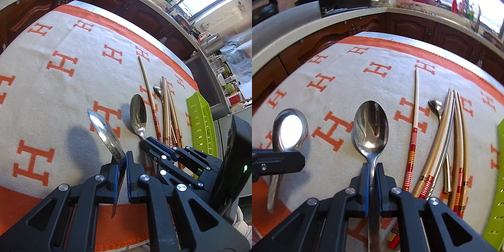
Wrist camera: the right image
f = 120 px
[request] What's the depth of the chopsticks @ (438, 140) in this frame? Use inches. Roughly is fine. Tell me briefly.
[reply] The distance from the camera to the chopsticks @ (438, 140) is 5in.
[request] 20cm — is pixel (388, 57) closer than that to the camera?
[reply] no
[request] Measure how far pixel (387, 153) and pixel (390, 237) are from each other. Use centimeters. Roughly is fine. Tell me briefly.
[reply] Going straight from pixel (387, 153) to pixel (390, 237) covers 9cm.
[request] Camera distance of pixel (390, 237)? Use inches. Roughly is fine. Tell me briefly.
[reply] Looking through the camera, pixel (390, 237) is about 3in away.
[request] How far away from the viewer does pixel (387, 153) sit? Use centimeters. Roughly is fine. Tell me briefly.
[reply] The range from the camera to pixel (387, 153) is 14cm.
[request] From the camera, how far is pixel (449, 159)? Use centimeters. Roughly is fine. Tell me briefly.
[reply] Looking through the camera, pixel (449, 159) is about 13cm away.
